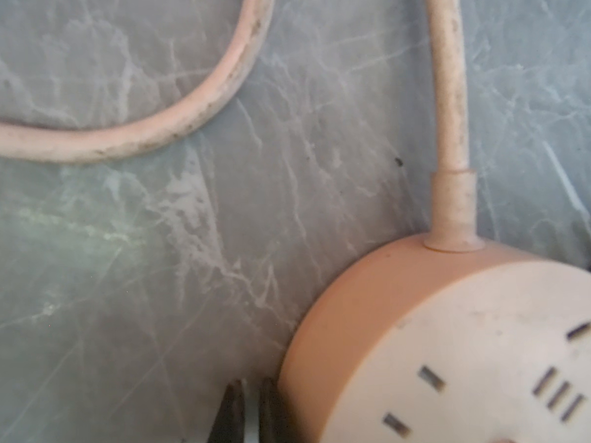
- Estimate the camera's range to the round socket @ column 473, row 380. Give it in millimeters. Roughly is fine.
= 82
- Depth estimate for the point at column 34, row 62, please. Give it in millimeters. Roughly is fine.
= 68
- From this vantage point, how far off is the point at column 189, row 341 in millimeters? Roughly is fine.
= 90
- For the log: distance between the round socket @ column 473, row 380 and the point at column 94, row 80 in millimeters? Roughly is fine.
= 109
